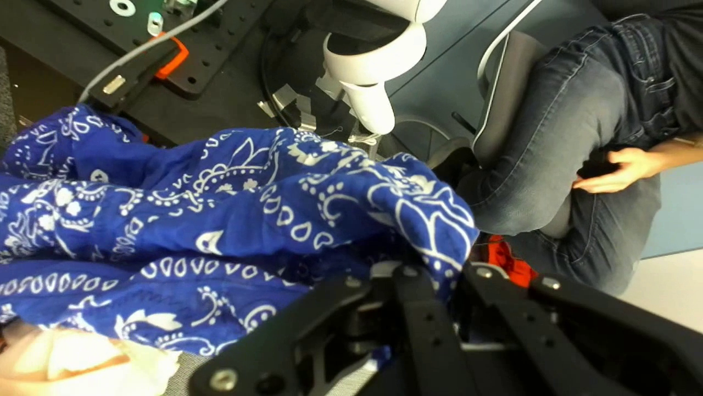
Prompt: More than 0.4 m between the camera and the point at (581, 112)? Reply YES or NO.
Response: YES

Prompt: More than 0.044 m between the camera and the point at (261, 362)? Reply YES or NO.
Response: YES

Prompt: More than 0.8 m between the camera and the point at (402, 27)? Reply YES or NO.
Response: NO

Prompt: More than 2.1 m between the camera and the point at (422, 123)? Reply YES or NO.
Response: NO

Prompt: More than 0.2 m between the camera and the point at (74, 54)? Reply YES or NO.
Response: YES

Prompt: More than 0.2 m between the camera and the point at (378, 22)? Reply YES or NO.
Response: YES

